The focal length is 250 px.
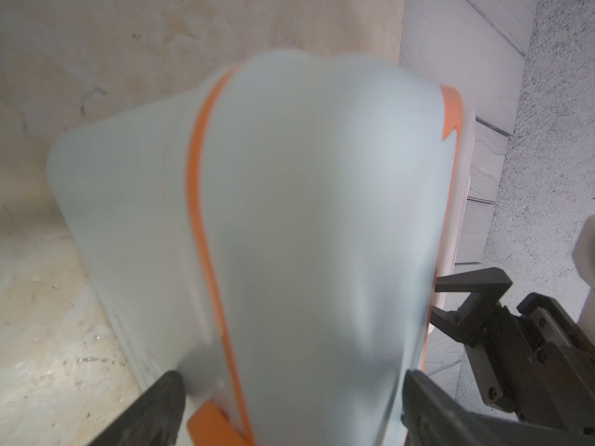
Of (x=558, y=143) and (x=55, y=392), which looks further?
(x=558, y=143)

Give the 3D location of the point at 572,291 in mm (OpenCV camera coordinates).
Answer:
(521, 123, 492)

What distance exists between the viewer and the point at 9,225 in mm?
105

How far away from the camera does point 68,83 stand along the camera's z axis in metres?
0.117

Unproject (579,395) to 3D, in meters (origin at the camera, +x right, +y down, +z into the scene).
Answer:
(0.138, 0.079, 0.124)

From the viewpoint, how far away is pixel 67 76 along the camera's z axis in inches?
4.57

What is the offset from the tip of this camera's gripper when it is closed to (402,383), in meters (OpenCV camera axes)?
(0.047, 0.006, 0.008)

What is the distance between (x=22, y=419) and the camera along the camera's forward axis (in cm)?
11.4

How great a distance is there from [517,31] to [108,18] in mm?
629

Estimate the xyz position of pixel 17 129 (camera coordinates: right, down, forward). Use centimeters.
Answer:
(-12.2, -3.8, 10.4)

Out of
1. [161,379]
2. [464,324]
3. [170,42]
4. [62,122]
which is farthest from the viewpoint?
[464,324]

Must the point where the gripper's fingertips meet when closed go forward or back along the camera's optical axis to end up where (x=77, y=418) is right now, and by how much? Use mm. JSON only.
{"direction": "forward", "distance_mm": 41}

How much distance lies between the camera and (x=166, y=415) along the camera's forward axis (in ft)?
0.245

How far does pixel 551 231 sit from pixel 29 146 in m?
0.722

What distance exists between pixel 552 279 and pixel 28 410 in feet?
2.451

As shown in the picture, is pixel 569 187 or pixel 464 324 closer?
pixel 464 324

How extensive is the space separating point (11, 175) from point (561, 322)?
30.1cm

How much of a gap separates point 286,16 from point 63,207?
0.756 feet

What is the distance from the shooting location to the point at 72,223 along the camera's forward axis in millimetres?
120

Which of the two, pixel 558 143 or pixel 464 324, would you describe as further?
pixel 558 143

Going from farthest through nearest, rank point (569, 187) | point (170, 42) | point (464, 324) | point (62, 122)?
point (569, 187) → point (464, 324) → point (170, 42) → point (62, 122)

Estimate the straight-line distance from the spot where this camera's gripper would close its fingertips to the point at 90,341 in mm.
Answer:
123

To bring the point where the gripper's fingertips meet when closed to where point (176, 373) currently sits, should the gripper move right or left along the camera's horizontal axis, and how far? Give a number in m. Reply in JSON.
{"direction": "left", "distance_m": 0.039}

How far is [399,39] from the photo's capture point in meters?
0.497

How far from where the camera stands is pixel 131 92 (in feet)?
0.457

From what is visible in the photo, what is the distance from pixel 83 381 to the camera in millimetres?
134

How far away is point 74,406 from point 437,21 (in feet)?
2.369
